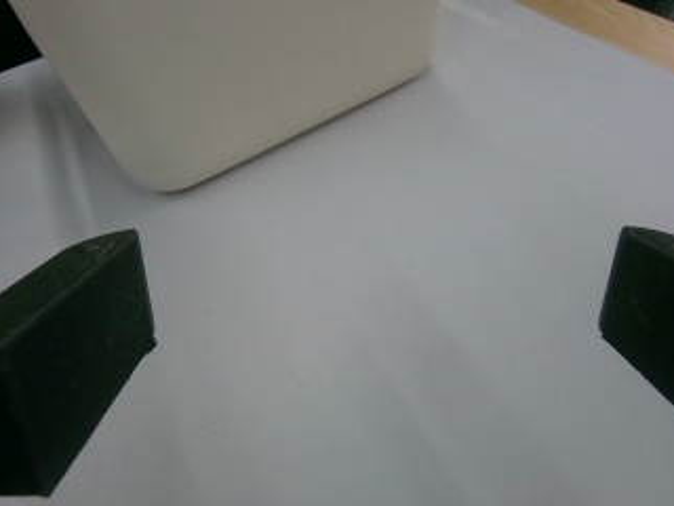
Prompt: What's the depth to the bin at (x=234, y=72)?
Response: 25.5 centimetres

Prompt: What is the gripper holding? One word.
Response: Nothing

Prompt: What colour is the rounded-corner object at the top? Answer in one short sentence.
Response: It is off-white.

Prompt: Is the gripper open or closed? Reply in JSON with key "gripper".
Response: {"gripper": "open"}

